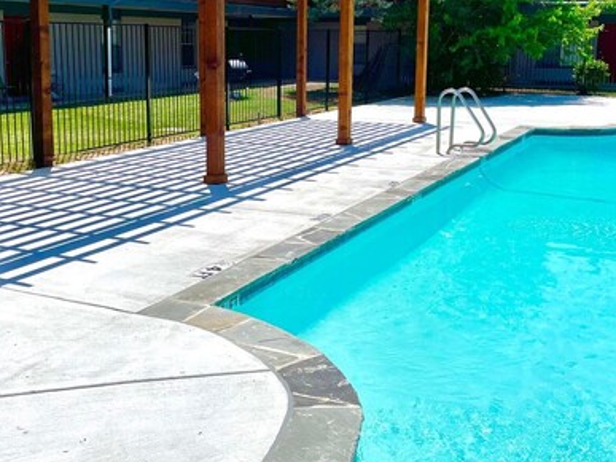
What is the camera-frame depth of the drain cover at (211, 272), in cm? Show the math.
Opposite edges: (194, 277), (224, 265)
Physical span across the view ~ 24.3 cm
Span in the image = sqrt((224 - 194)**2 + (277 - 265)**2) = 32 px
Focal length ~ 780 px
Depth = focal length * physical span / span in the image = 780 * 24.3 / 32 = 592.3 cm
